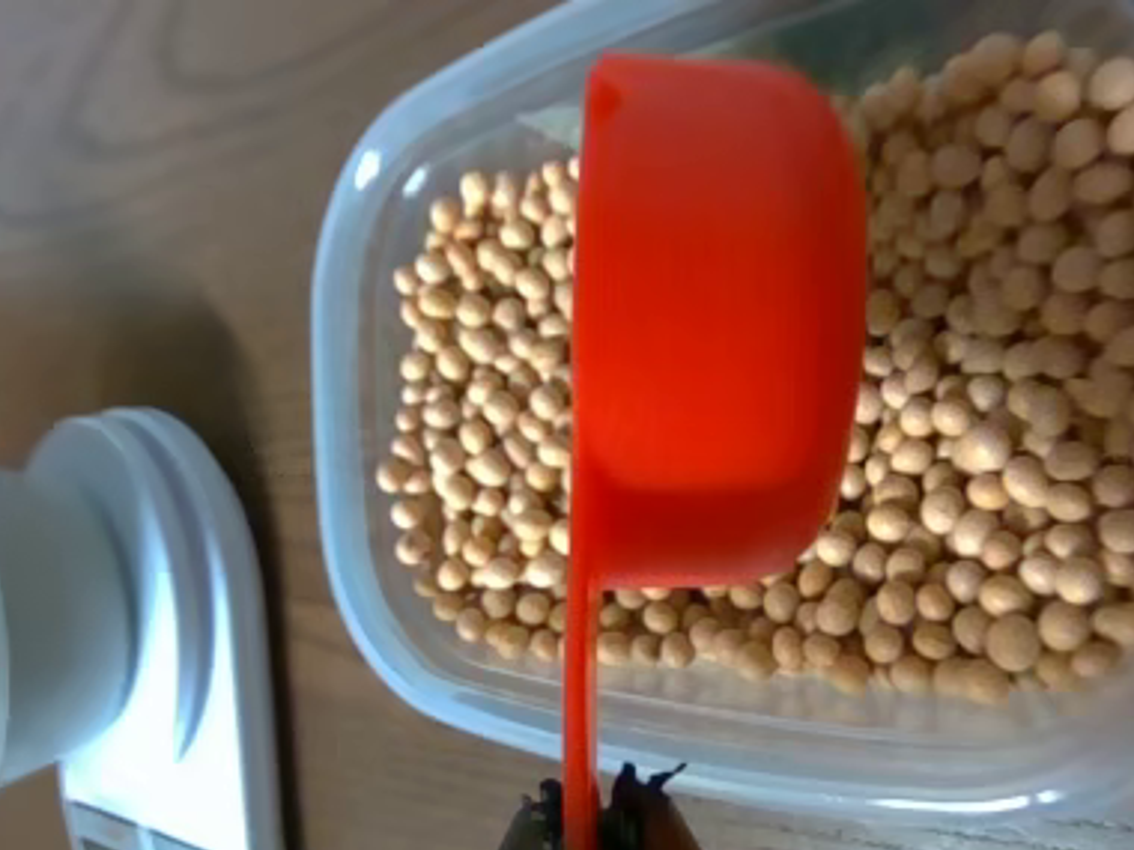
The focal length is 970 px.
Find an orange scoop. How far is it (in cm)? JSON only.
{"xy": [720, 189], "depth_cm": 9.9}
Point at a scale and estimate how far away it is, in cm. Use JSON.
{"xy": [171, 785], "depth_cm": 35.5}
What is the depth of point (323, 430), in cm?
19.3
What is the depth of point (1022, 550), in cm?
13.1
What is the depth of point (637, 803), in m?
0.084
